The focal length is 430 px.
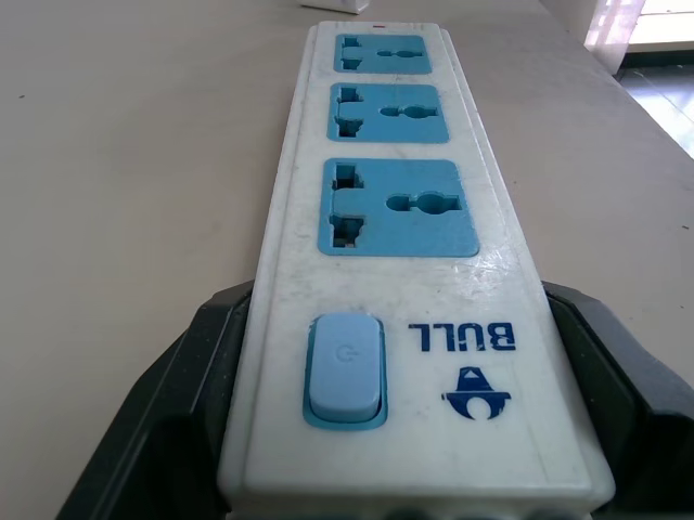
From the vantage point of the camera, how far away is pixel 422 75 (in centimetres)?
14.4

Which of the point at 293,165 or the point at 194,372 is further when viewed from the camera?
the point at 293,165

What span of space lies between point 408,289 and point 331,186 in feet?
0.115

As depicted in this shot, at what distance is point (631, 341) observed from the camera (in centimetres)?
6.9

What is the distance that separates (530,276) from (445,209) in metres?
0.027

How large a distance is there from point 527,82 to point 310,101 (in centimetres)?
13.5

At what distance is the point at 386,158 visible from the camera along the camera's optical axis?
11.0 cm

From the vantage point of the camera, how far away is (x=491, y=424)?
0.064 m

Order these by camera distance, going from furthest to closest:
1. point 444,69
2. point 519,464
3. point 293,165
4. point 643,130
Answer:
point 643,130
point 444,69
point 293,165
point 519,464

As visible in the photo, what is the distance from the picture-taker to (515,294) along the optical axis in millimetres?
79

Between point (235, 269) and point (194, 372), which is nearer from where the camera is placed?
point (194, 372)

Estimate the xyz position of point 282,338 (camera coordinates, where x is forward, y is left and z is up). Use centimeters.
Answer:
(7.3, 1.1, -1.3)

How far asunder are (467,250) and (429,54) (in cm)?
10.2

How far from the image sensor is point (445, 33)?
0.567 ft

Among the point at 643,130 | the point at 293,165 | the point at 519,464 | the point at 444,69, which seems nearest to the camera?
the point at 519,464

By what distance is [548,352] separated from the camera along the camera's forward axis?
0.234ft

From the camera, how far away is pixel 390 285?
8.1cm

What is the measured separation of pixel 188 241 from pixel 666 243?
0.156m

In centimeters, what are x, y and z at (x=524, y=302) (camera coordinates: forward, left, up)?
(7.8, -3.2, -0.8)

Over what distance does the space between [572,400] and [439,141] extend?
74mm

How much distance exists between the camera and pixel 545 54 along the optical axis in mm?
232

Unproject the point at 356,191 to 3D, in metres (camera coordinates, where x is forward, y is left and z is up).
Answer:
(0.100, -0.002, 0.016)

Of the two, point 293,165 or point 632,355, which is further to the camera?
point 293,165
